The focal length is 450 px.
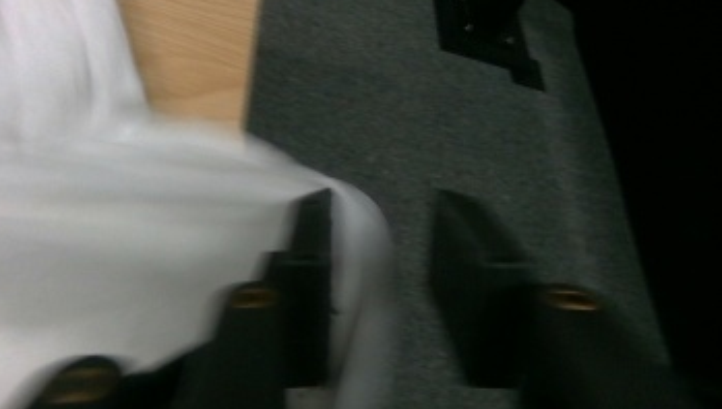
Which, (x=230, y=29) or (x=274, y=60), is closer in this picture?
(x=230, y=29)

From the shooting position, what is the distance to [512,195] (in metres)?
1.109

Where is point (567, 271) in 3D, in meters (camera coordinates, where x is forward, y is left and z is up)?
(1.059, -0.476, -0.156)

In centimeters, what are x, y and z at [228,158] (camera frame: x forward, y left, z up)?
(18.2, 5.4, 1.9)

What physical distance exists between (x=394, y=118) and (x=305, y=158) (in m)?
0.263

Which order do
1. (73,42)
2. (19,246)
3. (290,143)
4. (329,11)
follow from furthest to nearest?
(329,11), (290,143), (73,42), (19,246)

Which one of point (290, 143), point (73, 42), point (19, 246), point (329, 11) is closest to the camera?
point (19, 246)

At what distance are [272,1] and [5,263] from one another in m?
1.128

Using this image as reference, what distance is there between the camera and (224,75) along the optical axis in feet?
0.668

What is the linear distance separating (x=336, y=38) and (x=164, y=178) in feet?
3.490

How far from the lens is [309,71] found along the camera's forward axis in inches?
41.96

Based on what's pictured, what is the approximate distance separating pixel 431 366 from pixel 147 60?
0.793 m

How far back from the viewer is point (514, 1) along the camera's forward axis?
129.1 centimetres

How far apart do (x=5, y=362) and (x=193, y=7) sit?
6.68 inches

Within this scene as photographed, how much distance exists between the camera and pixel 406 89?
1.149 meters

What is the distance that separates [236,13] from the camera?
0.223 metres

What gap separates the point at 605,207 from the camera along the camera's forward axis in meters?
1.199

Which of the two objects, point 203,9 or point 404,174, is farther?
point 404,174

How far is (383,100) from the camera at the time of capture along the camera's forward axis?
1104mm

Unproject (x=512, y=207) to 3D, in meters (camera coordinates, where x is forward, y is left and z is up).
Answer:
(1.091, -0.358, -0.008)

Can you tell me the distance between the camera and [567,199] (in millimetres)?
1166
